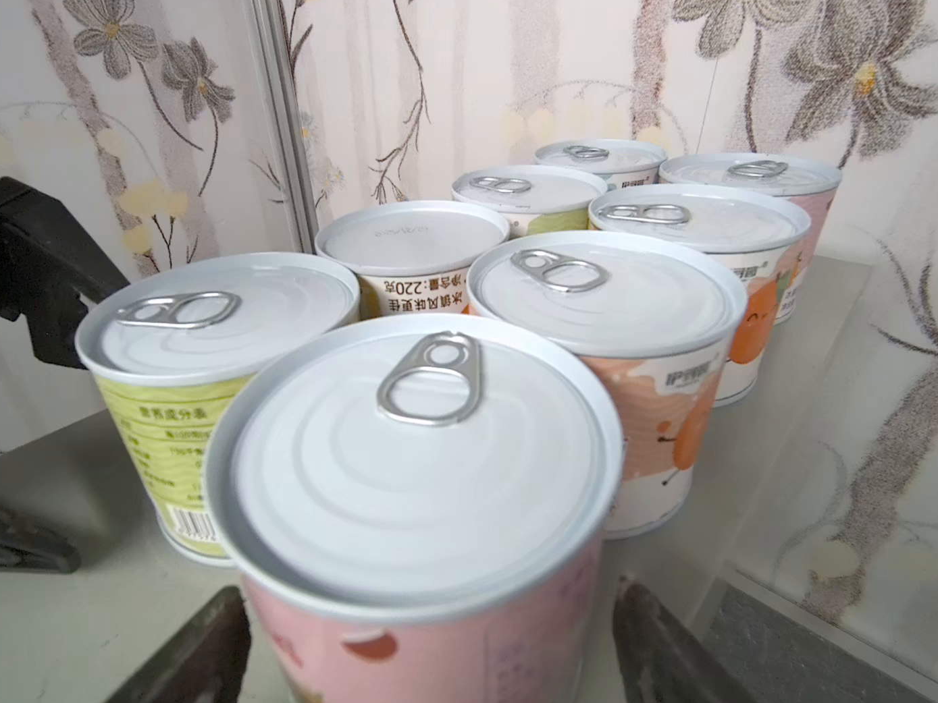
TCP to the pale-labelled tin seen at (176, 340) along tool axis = 5.0 cm
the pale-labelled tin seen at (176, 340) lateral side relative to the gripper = left
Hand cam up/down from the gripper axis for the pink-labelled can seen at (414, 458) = up
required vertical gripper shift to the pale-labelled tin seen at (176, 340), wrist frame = up 3.5 cm
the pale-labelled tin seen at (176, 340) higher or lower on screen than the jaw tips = higher
